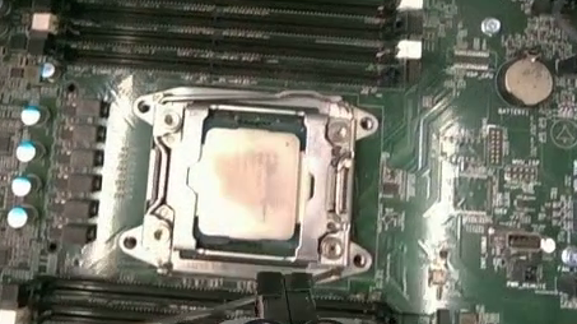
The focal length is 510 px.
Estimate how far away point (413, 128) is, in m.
0.213
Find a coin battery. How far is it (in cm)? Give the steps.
Location: (525, 81)
Opposite edges: (503, 96), (548, 67)
Apparent size = √((548 − 503)² + (96 − 67)²) = 54 px
Real size ≈ 2.3 cm
Depth = focal length × real size ÷ apparent size = 510 × 2.3 ÷ 54 = 21.7 cm
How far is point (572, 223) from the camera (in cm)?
20.8
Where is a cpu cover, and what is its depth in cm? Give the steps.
Location: (334, 174)
Opposite edges: (235, 277), (244, 91)
Apparent size = √((244 − 235)² + (277 − 91)²) = 186 px
Real size ≈ 7.6 cm
Depth = focal length × real size ÷ apparent size = 510 × 7.6 ÷ 186 = 20.8 cm
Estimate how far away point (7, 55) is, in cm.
21.7
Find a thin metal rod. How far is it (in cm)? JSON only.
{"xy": [206, 313], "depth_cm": 19.7}
